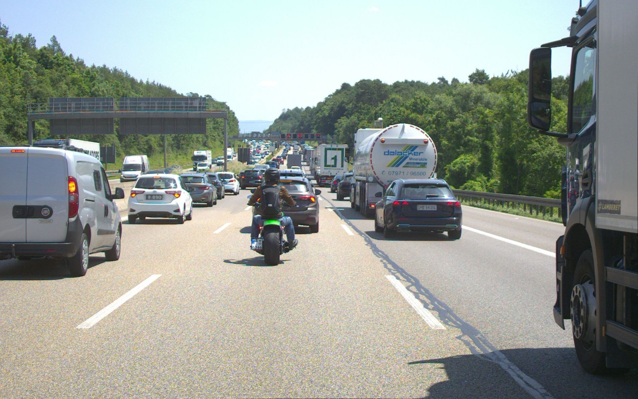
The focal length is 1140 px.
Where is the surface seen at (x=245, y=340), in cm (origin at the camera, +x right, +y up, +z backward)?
(-66, -134, -1053)

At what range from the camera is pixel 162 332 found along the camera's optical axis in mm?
10917

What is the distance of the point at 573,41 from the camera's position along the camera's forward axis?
29.8ft

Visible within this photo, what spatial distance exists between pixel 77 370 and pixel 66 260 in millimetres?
7746

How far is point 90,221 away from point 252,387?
862 centimetres

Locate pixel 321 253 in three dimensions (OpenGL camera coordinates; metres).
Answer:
(0.09, -1.12, -22.01)

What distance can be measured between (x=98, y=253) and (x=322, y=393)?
10.0 meters

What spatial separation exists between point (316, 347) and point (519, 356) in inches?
69.3

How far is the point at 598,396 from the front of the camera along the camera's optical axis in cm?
796

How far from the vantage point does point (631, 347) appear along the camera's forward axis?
7419 mm

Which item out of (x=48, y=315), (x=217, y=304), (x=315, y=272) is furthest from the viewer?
(x=315, y=272)

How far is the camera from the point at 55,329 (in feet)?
36.4

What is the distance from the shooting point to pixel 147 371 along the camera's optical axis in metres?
8.80

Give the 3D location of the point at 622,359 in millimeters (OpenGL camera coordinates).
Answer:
(2091, -1112, -7783)

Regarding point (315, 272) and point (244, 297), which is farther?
point (315, 272)

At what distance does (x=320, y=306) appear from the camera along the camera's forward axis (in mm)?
13338

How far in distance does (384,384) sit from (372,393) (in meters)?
0.36

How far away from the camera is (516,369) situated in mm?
8918

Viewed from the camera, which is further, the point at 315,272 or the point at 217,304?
the point at 315,272

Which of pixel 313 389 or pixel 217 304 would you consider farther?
pixel 217 304

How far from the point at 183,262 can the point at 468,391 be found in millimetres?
11593

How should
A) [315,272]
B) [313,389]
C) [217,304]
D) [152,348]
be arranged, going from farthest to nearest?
[315,272] > [217,304] > [152,348] > [313,389]

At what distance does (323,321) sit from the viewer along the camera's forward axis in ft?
39.2
